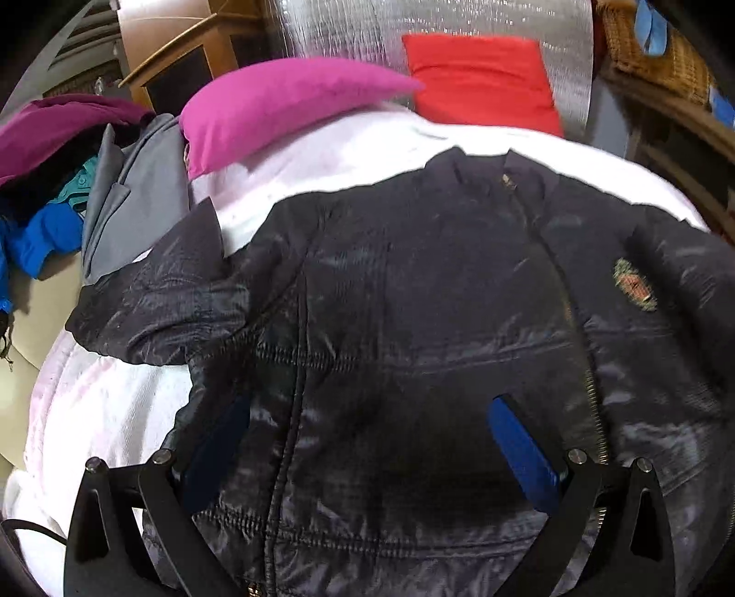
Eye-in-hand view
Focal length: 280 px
Operator: Is there a pink pillow in this image? Return JSON.
Robot: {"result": true}
Operator: does the black quilted jacket near (413, 299) exceed 0.08 m in distance from the camera
Return JSON.
Robot: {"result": true}
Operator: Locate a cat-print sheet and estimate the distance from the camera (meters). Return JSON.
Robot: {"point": null, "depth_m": null}
